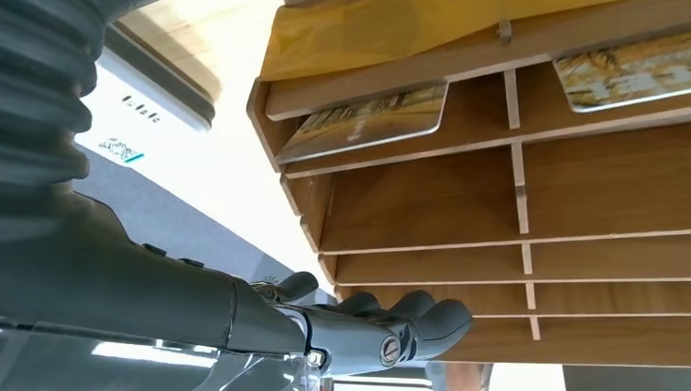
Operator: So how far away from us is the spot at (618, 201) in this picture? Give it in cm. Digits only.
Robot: 16.5
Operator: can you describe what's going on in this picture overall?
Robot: a dark robotic arm with a jointed hand reaches in front of a wooden rack divided into rows of slots. a couple of glossy printed cards sit in the slots near the top, with something yellow above them. a white object with a printed code on it is off to the left.
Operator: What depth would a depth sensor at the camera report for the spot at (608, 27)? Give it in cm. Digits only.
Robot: 12.1
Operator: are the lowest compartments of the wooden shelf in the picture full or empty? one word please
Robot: empty
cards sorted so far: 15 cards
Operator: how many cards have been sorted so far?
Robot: 15 cards
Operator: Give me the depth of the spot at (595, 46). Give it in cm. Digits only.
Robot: 12.1
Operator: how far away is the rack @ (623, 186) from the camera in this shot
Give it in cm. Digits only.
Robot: 16.8
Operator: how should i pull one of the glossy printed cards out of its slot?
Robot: hold it by the edges and slide gently
